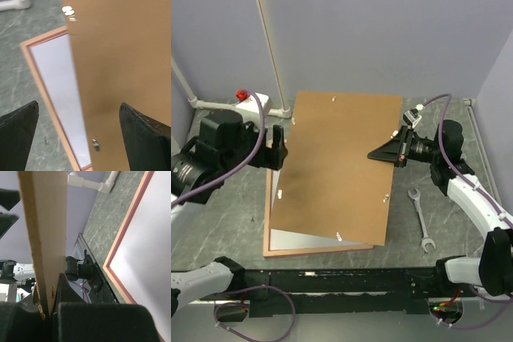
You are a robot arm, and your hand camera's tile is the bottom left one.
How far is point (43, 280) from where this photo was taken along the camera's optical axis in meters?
0.067

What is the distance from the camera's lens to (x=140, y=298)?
1.382 feet

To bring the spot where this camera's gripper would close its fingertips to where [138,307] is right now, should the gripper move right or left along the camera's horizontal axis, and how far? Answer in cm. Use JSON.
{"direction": "right", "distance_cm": 3.8}

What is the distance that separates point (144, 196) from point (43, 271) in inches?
18.61

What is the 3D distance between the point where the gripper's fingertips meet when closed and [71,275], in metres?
0.462

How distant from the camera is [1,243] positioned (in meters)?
0.833

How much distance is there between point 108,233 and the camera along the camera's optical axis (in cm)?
61.7

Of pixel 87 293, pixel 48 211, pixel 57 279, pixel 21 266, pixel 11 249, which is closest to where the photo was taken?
pixel 48 211

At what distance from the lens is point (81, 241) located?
2.803 feet

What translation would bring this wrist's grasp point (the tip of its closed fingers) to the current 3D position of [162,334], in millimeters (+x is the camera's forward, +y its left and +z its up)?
(207, -189, -147)

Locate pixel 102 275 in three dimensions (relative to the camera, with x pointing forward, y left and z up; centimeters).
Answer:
(61.7, -6.4, -7.4)

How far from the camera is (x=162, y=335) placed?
1.159 ft

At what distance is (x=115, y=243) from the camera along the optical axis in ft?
1.747

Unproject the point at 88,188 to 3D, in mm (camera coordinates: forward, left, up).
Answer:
(756, -14, 330)

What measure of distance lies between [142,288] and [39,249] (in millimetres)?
405

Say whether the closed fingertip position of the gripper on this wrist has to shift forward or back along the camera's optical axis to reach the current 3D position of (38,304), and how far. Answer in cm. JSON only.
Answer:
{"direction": "back", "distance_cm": 7.4}

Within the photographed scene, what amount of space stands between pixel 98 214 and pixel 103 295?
364 millimetres

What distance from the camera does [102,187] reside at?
624mm

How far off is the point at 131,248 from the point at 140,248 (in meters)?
0.032

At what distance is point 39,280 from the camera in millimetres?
67

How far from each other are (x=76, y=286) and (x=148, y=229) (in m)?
0.482

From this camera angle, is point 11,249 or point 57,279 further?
point 11,249

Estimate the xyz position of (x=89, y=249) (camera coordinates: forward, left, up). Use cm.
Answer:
(75.3, -1.6, 3.4)

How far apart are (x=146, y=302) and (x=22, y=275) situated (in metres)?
0.434

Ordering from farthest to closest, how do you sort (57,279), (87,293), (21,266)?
(87,293) → (21,266) → (57,279)

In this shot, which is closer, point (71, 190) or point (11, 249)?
point (71, 190)

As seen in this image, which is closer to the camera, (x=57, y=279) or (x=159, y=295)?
(x=57, y=279)
